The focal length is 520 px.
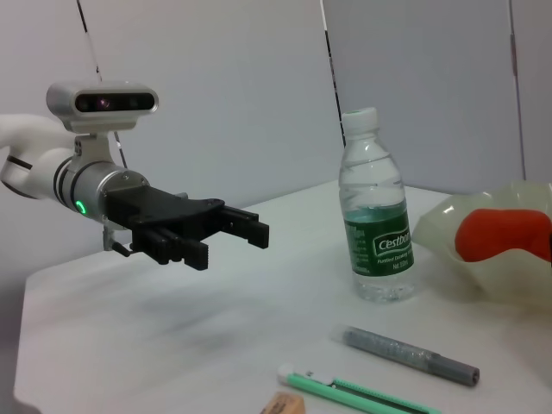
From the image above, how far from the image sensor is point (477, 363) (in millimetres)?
375

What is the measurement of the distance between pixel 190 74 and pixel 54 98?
19.21 inches

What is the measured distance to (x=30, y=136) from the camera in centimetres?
50.3

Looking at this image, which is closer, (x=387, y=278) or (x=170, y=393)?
(x=170, y=393)

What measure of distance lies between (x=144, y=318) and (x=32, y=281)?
0.991 ft

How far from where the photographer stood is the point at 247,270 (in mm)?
645

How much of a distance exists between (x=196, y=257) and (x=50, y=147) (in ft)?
0.781

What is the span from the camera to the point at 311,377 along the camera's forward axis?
1.283ft

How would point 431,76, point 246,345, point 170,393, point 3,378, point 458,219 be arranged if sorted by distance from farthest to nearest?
1. point 3,378
2. point 431,76
3. point 458,219
4. point 246,345
5. point 170,393

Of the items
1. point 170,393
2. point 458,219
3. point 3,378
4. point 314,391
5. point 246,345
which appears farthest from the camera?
point 3,378

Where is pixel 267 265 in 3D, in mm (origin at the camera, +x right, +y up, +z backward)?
(-17, -71, -648)

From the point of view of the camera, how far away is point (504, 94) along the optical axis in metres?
0.646

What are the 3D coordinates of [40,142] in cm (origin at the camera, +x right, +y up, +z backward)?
(-23.1, 6.3, -50.5)

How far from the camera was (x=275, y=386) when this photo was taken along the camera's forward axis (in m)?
0.396

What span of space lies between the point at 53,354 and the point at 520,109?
58.6 centimetres

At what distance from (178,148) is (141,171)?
7.4 cm

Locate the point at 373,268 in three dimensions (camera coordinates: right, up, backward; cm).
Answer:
(8.4, -5.5, -47.5)

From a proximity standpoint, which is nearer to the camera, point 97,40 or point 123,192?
point 123,192

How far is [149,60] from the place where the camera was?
85.9 cm

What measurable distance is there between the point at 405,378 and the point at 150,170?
0.634 metres

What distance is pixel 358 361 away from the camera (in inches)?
15.96

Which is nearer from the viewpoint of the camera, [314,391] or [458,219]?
[314,391]

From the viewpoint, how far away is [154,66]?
0.864 meters
